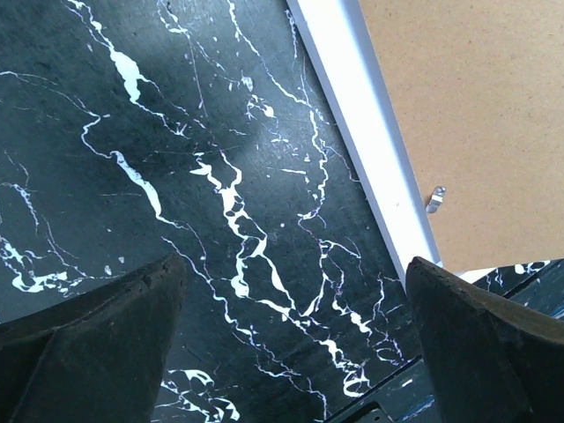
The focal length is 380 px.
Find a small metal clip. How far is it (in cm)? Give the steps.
Location: (438, 193)
Edges: (429, 214), (442, 186)
Apparent size = √((442 - 429)² + (214 - 186)²) = 31 px
Actual size ≈ 2.3 cm
Distance from the camera = focal length × actual size / apparent size = 380 × 2.3 / 31 = 28.2 cm
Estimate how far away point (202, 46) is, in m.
0.221
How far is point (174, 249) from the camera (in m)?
0.263
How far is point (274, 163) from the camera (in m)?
0.261
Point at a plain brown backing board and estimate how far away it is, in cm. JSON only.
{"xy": [534, 83], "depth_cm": 20.9}
